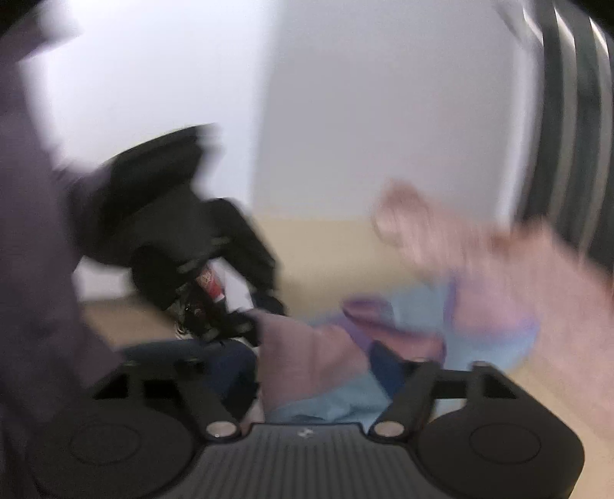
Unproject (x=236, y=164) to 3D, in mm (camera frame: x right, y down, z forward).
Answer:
(-177, -277, 648)

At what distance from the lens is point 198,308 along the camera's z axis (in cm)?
19.7

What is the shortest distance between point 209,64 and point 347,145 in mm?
381

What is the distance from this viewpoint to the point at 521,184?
0.78m

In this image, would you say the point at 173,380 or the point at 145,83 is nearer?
the point at 173,380

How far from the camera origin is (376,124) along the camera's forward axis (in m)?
0.59

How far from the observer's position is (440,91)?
1.882 ft

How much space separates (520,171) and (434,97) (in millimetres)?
484

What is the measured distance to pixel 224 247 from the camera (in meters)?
0.23

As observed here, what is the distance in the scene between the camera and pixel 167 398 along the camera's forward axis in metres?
0.07

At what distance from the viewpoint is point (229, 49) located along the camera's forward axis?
0.48m

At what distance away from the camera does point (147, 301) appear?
185 mm

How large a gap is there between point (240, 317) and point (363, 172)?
0.55 m

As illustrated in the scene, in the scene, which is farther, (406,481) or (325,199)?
(325,199)

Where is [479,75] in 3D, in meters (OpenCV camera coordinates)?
(0.499, -0.593, 0.565)

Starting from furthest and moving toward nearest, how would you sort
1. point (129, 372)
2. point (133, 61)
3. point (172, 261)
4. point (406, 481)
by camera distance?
point (133, 61), point (172, 261), point (129, 372), point (406, 481)

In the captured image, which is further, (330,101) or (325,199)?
(325,199)

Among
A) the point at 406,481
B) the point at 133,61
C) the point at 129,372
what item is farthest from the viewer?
the point at 133,61

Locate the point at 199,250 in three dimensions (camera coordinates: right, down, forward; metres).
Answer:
(-0.082, -0.020, 0.203)

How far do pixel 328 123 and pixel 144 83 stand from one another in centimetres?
44.8

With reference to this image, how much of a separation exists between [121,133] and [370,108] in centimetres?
59.4

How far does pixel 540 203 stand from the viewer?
70.4 centimetres

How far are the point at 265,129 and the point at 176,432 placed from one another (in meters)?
0.59
